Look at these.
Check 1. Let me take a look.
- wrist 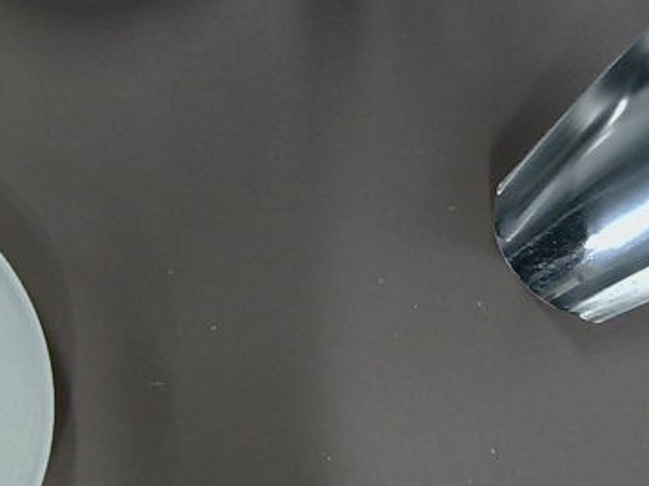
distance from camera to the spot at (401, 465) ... 35.8cm
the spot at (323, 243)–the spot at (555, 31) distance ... 13.5cm
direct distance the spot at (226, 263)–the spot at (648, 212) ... 17.8cm
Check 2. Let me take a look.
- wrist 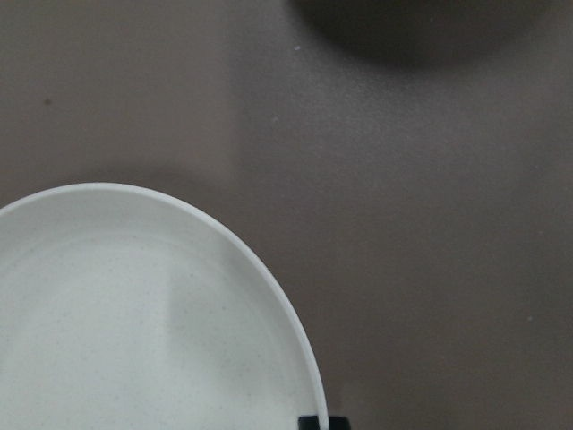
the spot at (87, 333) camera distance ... 19.2cm
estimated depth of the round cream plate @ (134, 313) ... 19.0cm
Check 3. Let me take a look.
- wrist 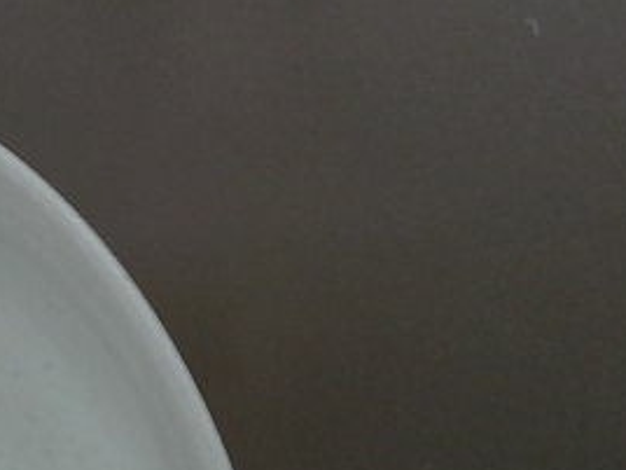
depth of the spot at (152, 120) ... 24.0cm
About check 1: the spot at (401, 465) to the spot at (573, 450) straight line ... 7.4cm
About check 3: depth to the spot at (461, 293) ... 22.4cm
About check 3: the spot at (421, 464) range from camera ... 22.2cm
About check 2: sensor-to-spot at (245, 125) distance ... 20.0cm
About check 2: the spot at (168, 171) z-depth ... 20.2cm
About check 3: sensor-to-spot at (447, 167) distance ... 22.6cm
